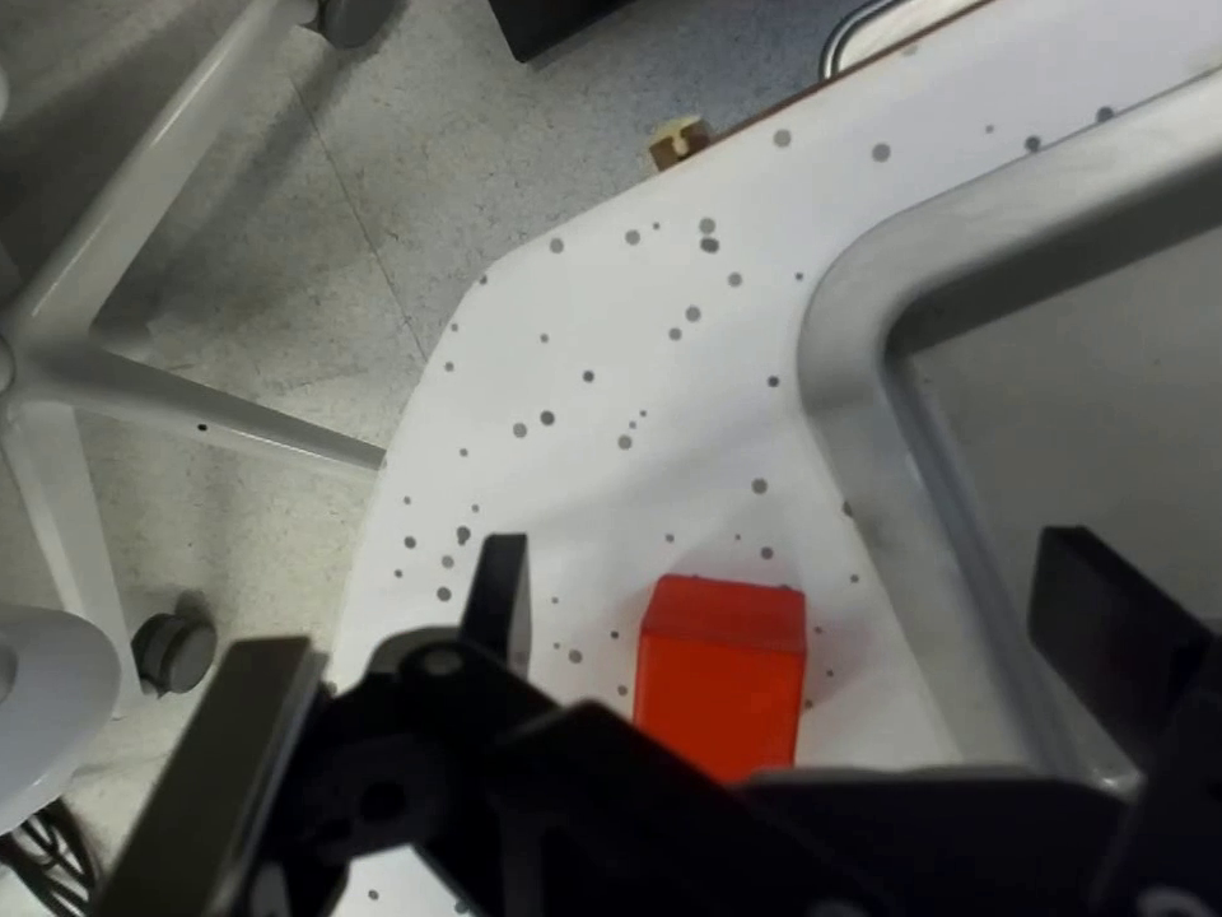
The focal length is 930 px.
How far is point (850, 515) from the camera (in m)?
0.173
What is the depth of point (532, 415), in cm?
18.4
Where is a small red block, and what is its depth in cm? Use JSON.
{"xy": [718, 693], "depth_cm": 15.5}
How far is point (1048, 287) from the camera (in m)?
0.221
